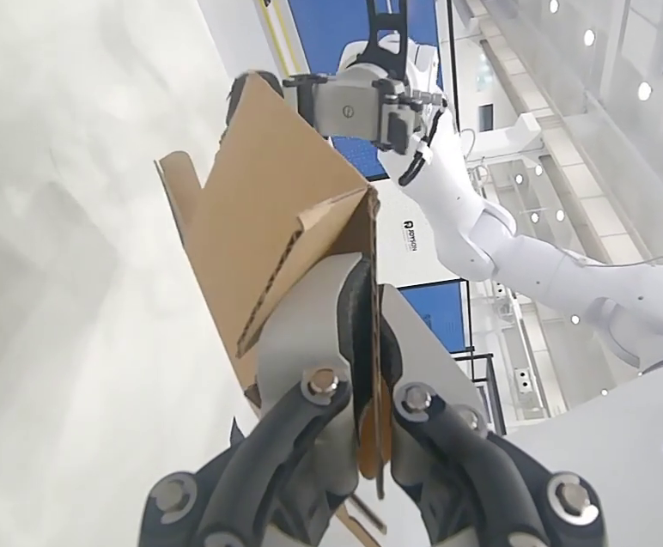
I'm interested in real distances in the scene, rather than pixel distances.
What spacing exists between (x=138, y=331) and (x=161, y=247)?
0.09 meters

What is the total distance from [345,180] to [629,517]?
0.43 m

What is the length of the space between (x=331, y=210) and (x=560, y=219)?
6349 mm

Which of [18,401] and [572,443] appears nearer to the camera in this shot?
[18,401]

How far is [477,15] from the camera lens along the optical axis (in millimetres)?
6419

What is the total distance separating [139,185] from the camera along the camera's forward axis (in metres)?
0.37

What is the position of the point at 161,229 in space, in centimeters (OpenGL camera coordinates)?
(-15.4, 4.0, -39.1)

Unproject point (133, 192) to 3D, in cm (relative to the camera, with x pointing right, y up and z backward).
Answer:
(-16.4, 6.7, -36.1)

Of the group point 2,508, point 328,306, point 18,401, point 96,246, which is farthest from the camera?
point 96,246

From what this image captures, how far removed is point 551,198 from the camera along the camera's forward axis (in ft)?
18.66

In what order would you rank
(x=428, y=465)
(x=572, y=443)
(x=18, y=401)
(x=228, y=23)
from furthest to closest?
1. (x=228, y=23)
2. (x=572, y=443)
3. (x=18, y=401)
4. (x=428, y=465)

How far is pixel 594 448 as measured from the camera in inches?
15.43

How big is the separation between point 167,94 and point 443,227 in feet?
1.10

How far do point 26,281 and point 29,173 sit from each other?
0.223ft

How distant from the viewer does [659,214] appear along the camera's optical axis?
14.144 feet

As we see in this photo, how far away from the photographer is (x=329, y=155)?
0.371ft

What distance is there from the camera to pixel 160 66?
42.3 centimetres

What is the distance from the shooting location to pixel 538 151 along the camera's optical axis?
5885mm

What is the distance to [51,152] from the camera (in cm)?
28.5

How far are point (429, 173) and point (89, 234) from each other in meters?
0.32

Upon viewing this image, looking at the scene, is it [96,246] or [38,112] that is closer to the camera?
[38,112]

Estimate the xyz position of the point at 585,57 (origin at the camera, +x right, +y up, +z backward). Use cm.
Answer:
(335.6, 288.4, -512.5)

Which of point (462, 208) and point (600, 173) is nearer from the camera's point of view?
point (462, 208)
